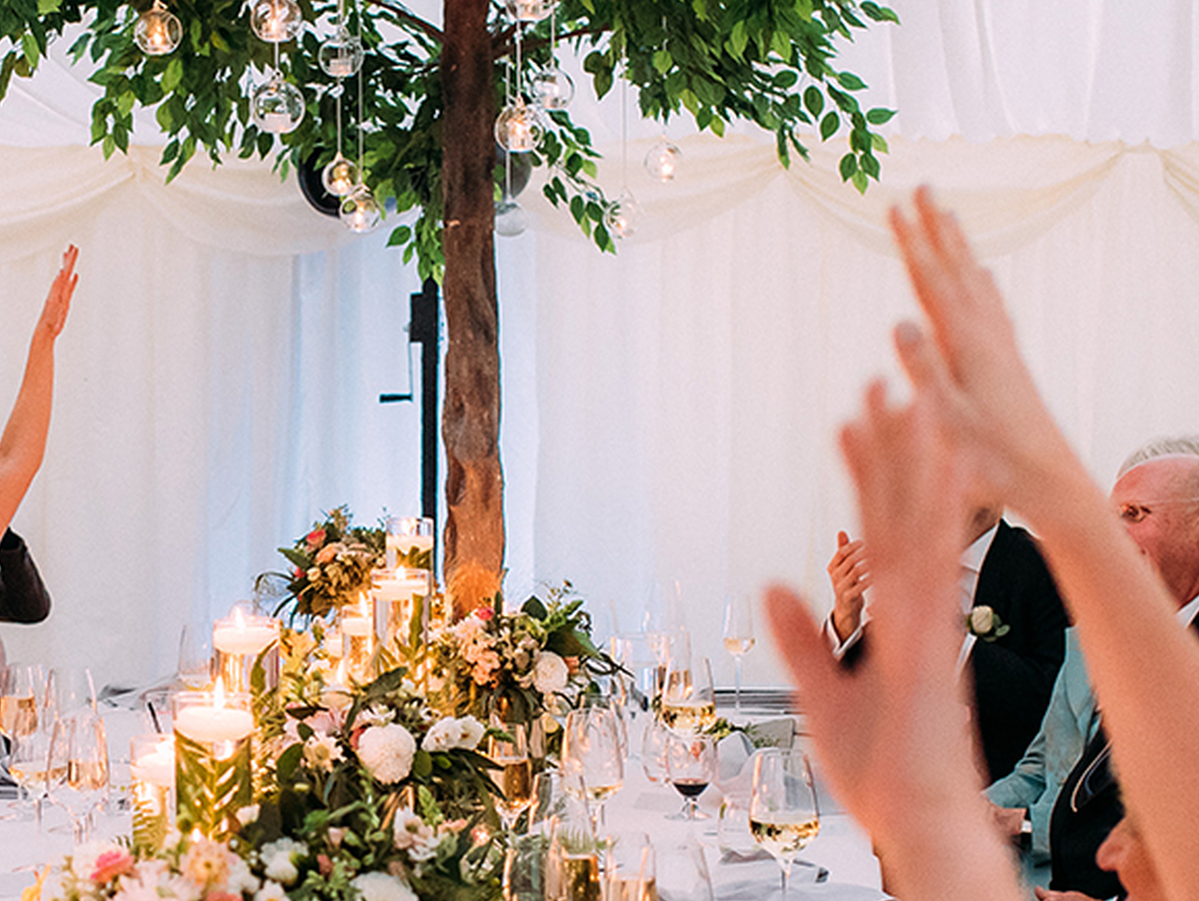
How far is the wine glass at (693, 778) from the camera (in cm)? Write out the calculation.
Edges: (690, 730), (690, 818)
Real span ≈ 15.7 cm
Span in the image = 818 - 730 = 88 px
Focal length ≈ 2170 px
Depth = focal length · real span / span in the image = 2170 · 15.7 / 88 = 387.1 cm
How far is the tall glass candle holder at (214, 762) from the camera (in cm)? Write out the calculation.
Edges: (215, 701), (219, 840)
Real span ≈ 17.5 cm
Span in the image = √((219 - 215)² + (840 - 701)²) = 139 px
Depth = focal length · real span / span in the image = 2170 · 17.5 / 139 = 273.2 cm
